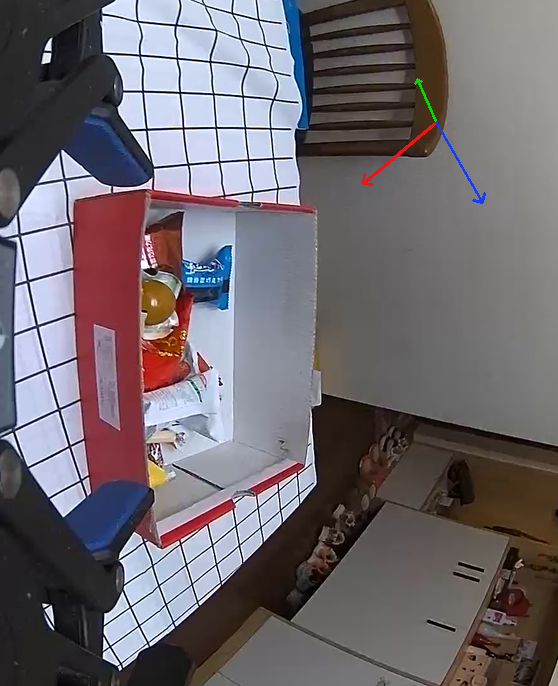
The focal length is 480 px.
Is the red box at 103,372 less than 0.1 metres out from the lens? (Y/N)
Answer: N
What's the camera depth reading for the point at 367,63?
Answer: roughly 1.04 metres
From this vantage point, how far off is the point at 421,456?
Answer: roughly 3.01 metres
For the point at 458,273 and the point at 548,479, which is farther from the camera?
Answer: the point at 548,479
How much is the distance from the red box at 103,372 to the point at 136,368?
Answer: roughly 0.05 metres
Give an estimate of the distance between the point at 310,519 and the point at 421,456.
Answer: roughly 1.02 metres
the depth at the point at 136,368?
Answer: roughly 0.32 metres
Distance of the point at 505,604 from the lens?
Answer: roughly 2.10 metres
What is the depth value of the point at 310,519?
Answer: roughly 2.36 metres
